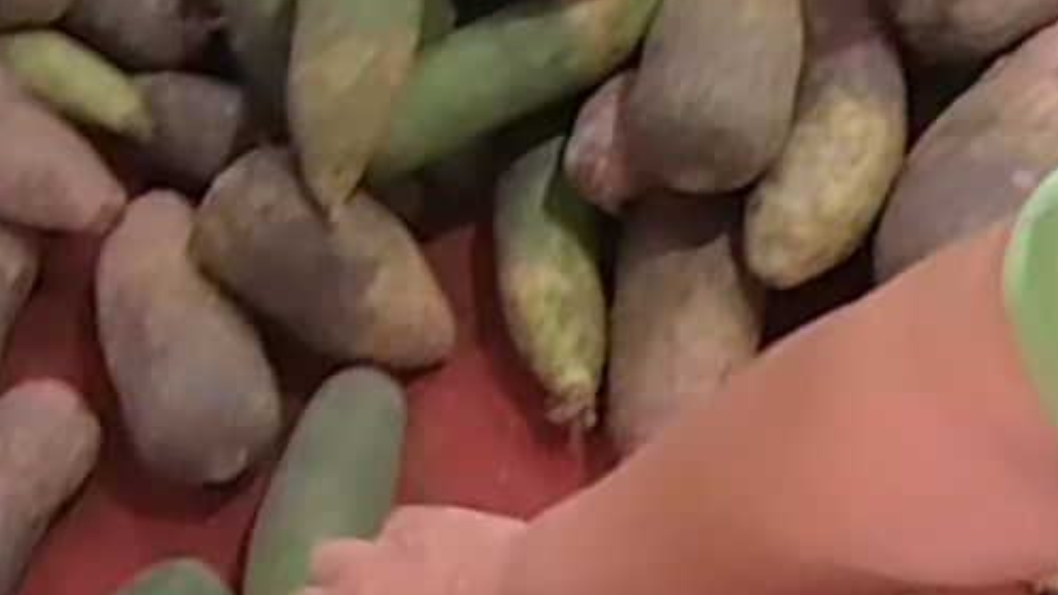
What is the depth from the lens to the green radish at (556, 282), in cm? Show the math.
Edge pixels: (547, 140), (578, 428)
True size across the view ≈ 14.2 cm
Size in pixels = sqrt((578 - 547)^2 + (428 - 140)^2) = 290 px
Focal length ≈ 1490 px
Depth = focal length * true size / size in pixels = 1490 * 14.2 / 290 = 73.0 cm
